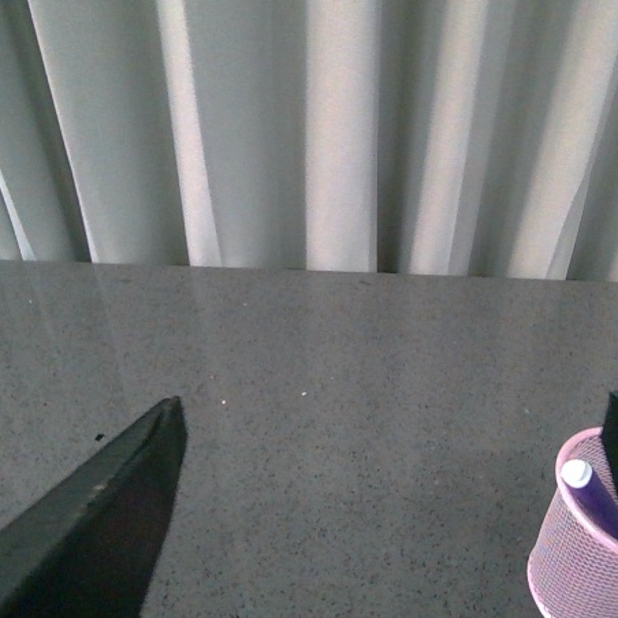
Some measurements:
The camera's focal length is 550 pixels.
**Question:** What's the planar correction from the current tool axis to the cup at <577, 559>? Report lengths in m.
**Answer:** Right 0.114m, down 0.183m.

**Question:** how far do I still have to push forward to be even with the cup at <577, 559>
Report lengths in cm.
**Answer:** 9.5cm.

